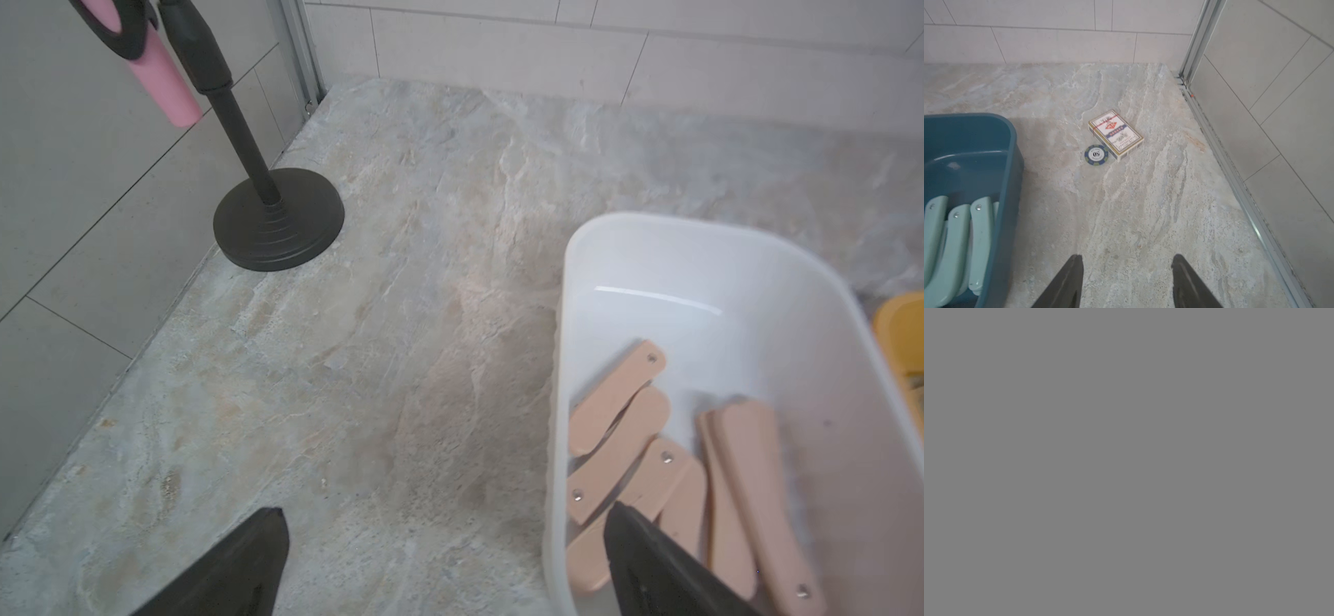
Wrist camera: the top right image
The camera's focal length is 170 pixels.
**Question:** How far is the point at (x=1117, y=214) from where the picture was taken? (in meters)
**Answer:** Around 0.247 meters.

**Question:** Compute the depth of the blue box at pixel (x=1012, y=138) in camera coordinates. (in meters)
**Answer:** Around 0.219 meters.

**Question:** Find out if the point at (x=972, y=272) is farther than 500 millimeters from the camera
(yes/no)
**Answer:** No.

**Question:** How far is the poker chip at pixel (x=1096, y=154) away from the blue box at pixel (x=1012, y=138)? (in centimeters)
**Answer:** Around 12.2 centimeters.

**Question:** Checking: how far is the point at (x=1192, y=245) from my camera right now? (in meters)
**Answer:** Around 0.235 meters.

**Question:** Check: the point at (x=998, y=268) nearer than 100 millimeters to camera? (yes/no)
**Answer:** No.

